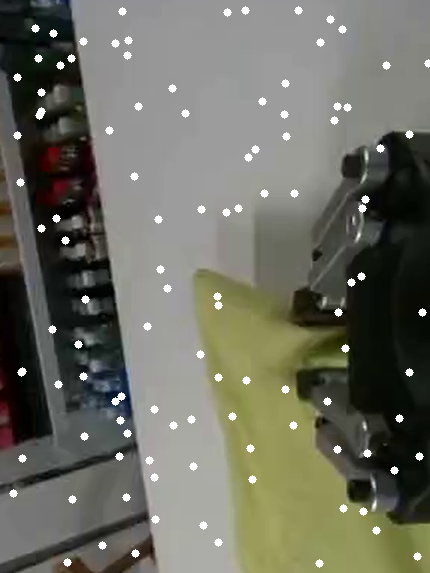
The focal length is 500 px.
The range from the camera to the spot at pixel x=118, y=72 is 44.4 cm.
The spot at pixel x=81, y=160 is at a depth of 122.4 cm.
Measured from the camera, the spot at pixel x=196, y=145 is 36.2 cm away.
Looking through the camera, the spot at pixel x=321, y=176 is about 26.8 cm away.
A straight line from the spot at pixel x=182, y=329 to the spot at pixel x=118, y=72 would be 22.4 cm long.
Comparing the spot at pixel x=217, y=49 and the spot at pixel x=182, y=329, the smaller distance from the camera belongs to the spot at pixel x=217, y=49.
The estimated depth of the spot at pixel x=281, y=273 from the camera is 30.5 cm.
